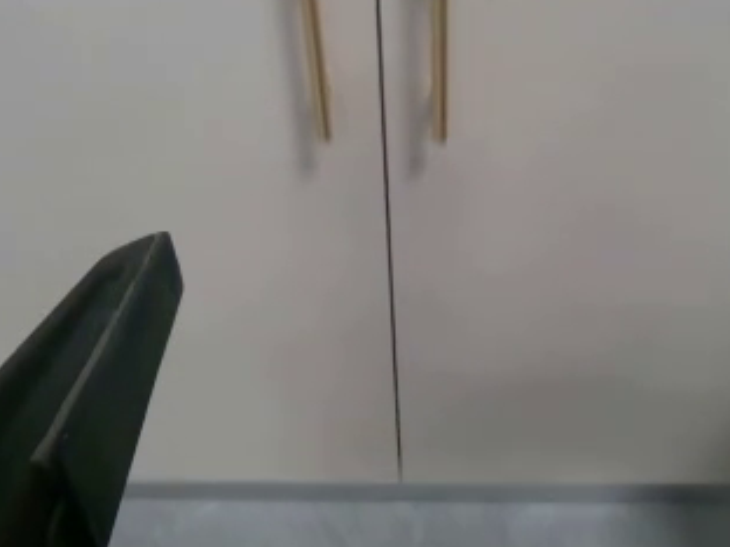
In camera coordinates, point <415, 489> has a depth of 892 millimeters.
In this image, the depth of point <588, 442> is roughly 744 millimeters.
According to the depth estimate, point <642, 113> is 514 millimeters from the camera.
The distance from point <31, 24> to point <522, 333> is 443 millimeters.
